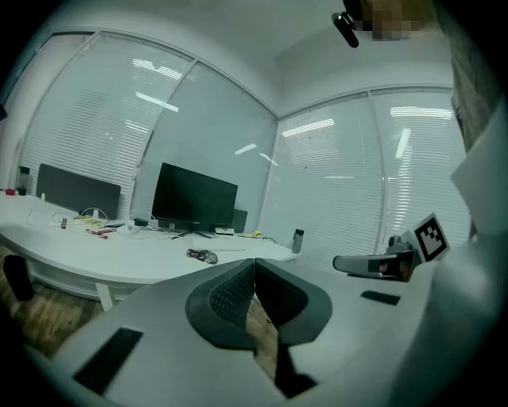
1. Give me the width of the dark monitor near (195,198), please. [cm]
That'd be about 35.5 centimeters.
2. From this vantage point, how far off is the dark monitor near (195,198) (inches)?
Around 31.9 inches.
